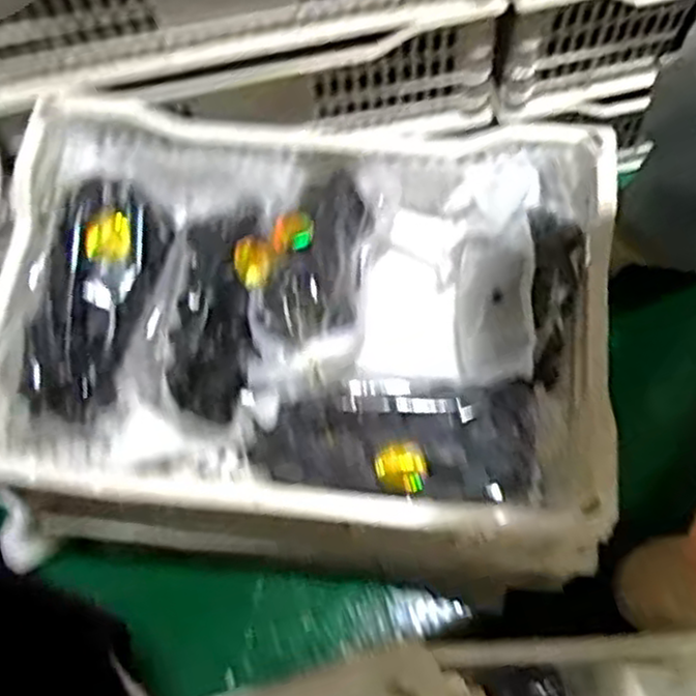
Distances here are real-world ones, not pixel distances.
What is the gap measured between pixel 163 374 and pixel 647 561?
0.51m

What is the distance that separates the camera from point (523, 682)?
2.316ft

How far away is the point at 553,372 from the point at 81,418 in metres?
0.41

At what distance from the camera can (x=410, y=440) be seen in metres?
0.60

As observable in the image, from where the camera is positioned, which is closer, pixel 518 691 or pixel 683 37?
pixel 683 37

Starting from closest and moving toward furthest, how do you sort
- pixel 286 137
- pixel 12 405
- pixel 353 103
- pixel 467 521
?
pixel 467 521 → pixel 12 405 → pixel 286 137 → pixel 353 103

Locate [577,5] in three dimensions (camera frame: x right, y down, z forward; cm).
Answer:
(22.6, -33.6, 77.8)

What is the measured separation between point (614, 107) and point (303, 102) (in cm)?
36.5

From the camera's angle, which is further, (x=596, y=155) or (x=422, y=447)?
(x=596, y=155)

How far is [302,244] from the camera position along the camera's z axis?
647mm

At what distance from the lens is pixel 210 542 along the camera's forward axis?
749 millimetres

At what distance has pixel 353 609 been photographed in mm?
835

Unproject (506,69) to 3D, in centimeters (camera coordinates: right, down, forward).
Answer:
(16.6, -29.0, 82.6)

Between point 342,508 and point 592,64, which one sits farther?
point 592,64

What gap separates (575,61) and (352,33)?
259mm

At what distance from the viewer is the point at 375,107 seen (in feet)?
2.81

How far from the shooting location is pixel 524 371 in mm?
617

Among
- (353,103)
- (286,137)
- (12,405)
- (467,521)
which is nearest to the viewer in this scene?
(467,521)

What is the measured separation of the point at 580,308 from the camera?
650 mm

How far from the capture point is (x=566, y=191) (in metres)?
0.70

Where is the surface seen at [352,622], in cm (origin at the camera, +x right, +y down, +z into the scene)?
(0.5, 29.1, 82.4)

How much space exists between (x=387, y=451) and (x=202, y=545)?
0.25 meters

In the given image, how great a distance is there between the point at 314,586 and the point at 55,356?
37.2cm
